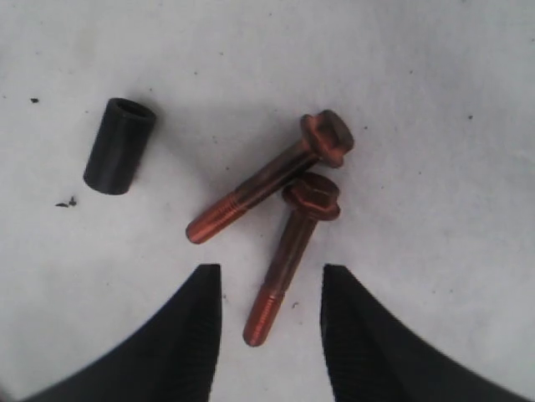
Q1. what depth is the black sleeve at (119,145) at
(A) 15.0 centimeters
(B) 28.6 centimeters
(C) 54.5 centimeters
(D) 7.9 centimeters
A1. A

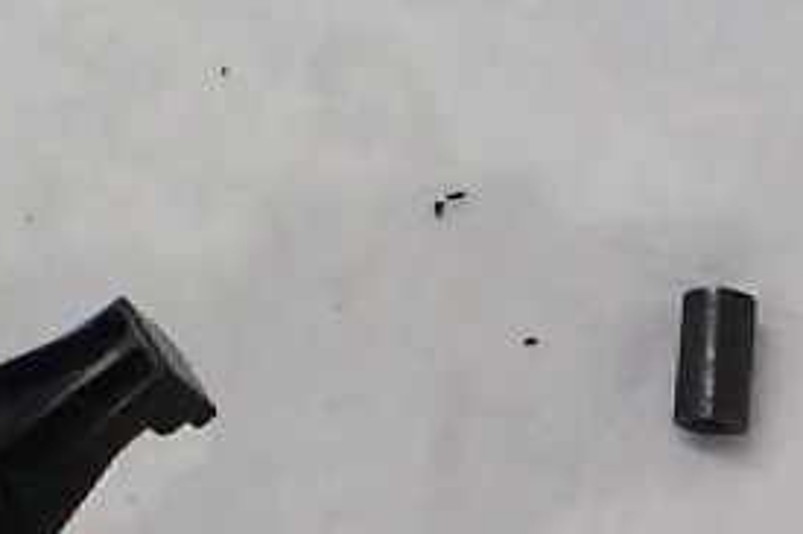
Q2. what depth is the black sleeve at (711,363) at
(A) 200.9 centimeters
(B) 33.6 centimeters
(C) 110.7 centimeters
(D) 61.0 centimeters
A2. B

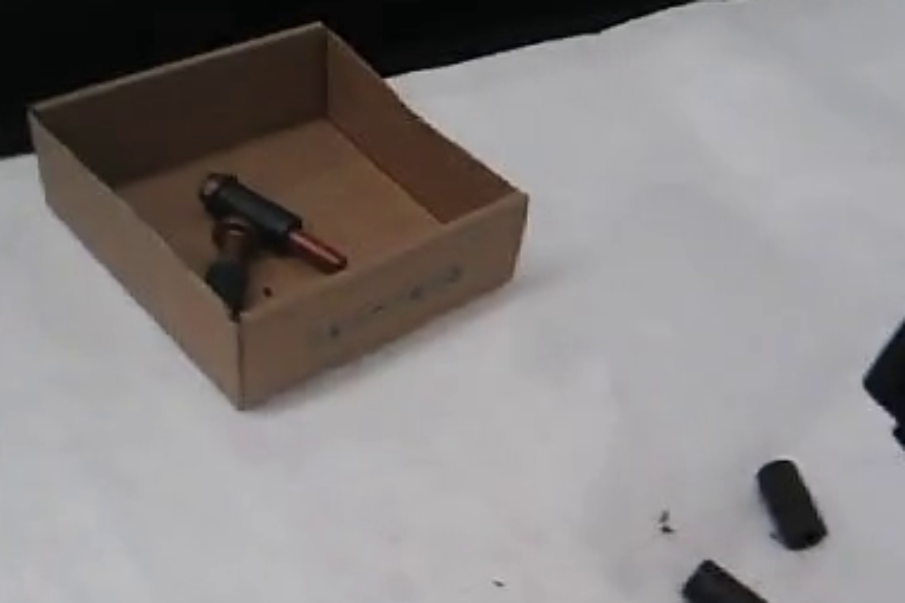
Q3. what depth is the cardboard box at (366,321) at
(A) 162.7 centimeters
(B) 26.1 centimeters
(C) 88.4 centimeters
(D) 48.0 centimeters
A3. D

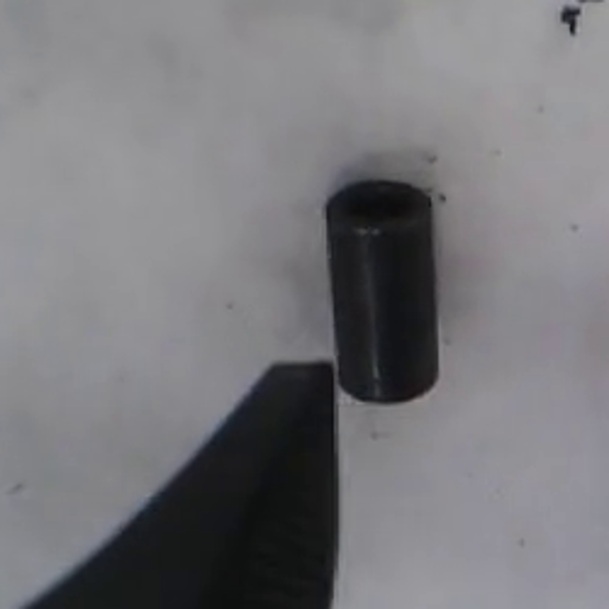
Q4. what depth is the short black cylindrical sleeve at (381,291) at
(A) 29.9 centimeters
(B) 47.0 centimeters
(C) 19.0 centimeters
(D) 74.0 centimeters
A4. C

